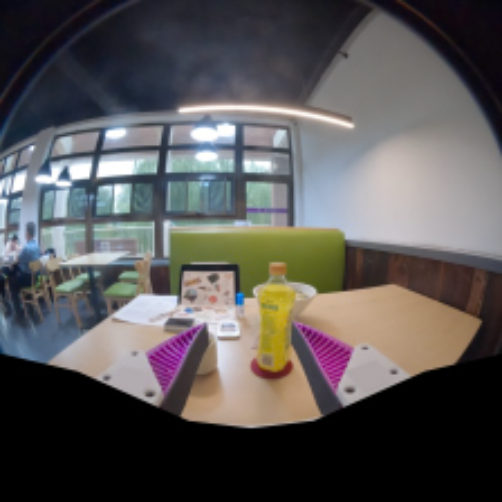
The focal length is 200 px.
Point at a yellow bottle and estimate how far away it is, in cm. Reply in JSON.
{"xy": [276, 319], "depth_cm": 29.9}
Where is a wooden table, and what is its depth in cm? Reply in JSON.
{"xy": [382, 319], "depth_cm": 52.2}
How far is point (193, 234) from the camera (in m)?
1.34
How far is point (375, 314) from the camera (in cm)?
56.7
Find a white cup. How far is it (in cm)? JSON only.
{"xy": [209, 359], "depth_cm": 32.7}
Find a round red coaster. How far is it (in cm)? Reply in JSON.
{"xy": [272, 375], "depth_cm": 32.5}
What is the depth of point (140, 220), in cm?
283.4
